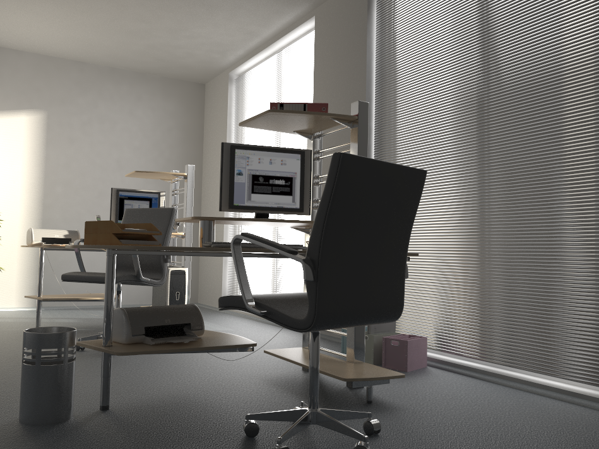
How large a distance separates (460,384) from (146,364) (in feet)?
6.19

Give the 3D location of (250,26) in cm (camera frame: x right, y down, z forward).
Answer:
(-49, -200, 562)

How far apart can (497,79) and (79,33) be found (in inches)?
176

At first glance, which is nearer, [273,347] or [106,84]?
[273,347]

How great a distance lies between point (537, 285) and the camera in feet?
10.2

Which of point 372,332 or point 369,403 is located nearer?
point 369,403

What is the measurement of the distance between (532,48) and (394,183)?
1.79 m

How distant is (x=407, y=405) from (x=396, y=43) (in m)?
2.75

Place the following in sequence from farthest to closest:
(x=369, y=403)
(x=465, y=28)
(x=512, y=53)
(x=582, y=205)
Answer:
(x=465, y=28) → (x=512, y=53) → (x=582, y=205) → (x=369, y=403)

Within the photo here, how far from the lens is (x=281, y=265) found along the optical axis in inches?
232

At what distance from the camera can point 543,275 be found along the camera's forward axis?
309 centimetres

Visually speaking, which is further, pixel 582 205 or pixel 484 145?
pixel 484 145

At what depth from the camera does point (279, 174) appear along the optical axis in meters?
3.11

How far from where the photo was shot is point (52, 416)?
227 centimetres

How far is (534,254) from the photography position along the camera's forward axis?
314 centimetres

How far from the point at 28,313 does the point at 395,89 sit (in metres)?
4.52

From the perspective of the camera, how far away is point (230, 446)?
6.75 feet

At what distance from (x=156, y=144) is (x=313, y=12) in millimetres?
2977

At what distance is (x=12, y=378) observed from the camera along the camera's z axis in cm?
303

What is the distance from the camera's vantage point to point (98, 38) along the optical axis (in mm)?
6039

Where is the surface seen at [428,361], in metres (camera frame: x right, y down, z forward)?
(0.85, 0.90, 3.70)

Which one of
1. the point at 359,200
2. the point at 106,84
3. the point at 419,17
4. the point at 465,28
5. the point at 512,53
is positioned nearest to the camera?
the point at 359,200

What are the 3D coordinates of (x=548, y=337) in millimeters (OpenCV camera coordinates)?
(1349, 610, 3042)
